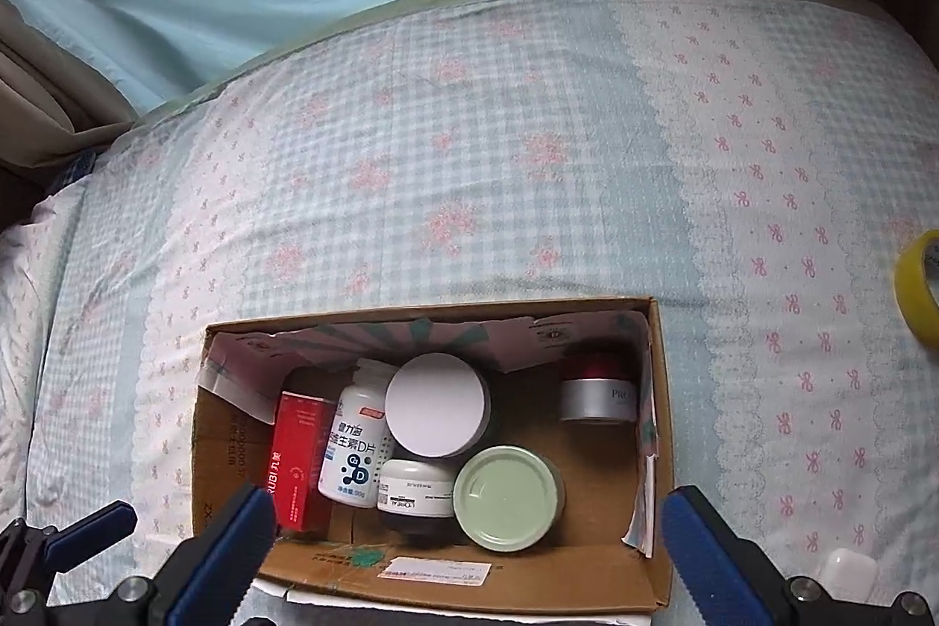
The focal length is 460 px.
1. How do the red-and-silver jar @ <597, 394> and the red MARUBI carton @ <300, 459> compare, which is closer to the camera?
The red-and-silver jar is nearer the lens.
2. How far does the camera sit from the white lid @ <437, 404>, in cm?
Depth: 29.2cm.
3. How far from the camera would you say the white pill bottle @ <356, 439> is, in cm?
30.8cm, roughly.
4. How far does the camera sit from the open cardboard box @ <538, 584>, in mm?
Approximately 232mm.
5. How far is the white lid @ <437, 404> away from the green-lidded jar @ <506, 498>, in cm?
roughly 7.4cm
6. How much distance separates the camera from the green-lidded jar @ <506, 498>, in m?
Its depth is about 0.279m.
